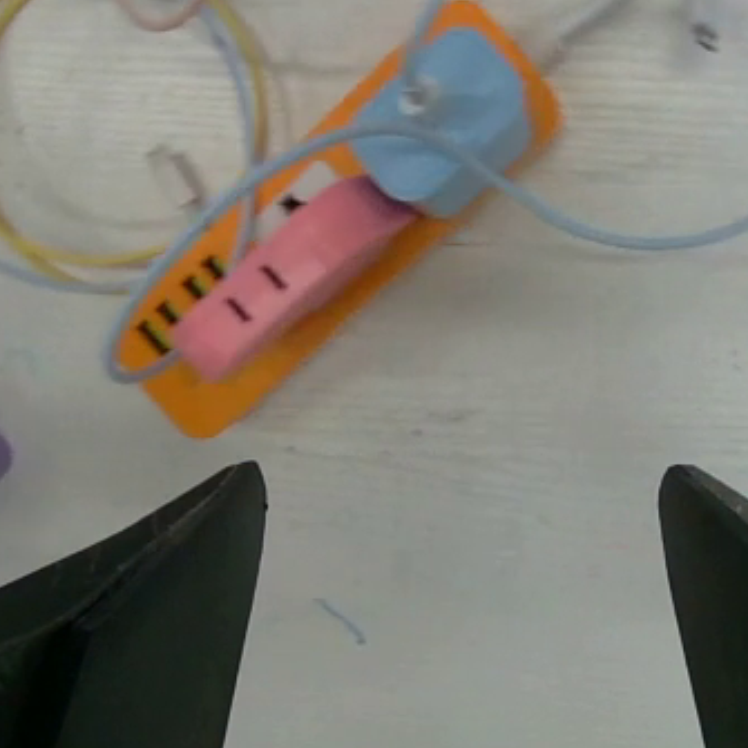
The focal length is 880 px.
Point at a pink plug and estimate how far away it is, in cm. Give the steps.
Location: (333, 233)
Edges: (192, 362), (380, 194)
Apparent span = √((380 − 192)² + (362 − 194)²) = 252 px
Actual span ≈ 6.5 cm
Distance = focal length × actual span / apparent span = 880 × 6.5 / 252 = 22.7 cm
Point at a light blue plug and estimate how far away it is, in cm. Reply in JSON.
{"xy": [474, 85], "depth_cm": 21.6}
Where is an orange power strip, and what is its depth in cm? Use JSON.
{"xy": [199, 405], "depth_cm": 28.2}
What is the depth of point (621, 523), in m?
0.303
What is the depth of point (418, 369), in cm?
30.1
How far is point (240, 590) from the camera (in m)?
0.135
